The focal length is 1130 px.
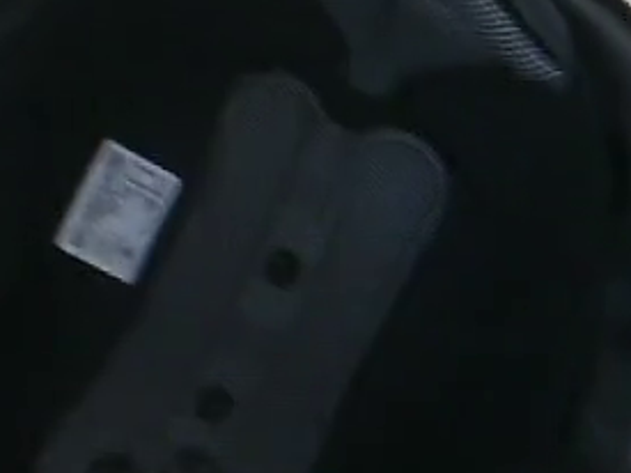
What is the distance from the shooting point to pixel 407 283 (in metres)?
0.371

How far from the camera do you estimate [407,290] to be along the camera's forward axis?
0.371 meters

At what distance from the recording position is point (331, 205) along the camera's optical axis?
1.237 ft

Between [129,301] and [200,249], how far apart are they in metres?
0.029

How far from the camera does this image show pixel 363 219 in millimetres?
377

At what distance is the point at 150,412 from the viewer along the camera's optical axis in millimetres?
358

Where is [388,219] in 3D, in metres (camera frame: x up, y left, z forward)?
(0.006, -0.024, 0.377)

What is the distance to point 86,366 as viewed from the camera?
14.11 inches

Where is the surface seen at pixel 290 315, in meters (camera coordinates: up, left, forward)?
(-0.026, 0.008, 0.371)

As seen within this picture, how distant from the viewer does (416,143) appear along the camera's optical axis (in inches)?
14.80

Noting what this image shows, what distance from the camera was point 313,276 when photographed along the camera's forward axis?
0.373 meters

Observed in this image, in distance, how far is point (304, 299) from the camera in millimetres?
372

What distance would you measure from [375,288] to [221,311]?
0.166 ft

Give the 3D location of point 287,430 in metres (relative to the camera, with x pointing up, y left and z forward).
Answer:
(-0.062, 0.009, 0.362)
